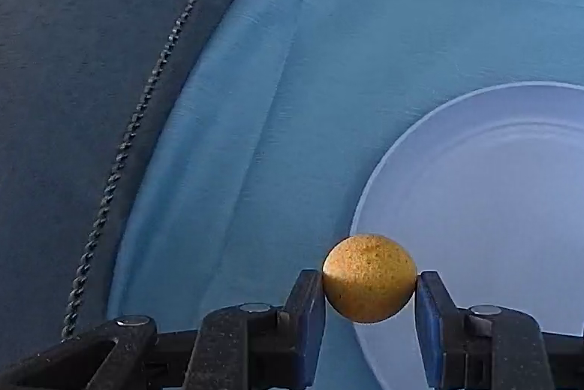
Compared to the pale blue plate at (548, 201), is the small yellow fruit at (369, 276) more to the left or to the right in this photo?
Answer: left
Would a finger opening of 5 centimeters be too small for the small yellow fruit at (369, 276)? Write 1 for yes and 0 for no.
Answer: 0
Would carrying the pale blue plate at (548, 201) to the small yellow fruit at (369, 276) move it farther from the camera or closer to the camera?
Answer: closer
